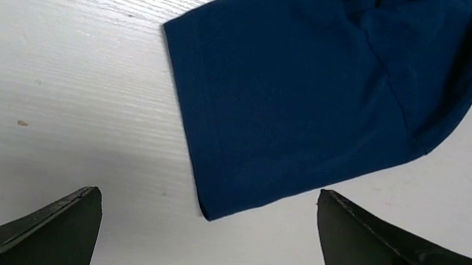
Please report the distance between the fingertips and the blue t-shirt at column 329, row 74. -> 20.1 centimetres
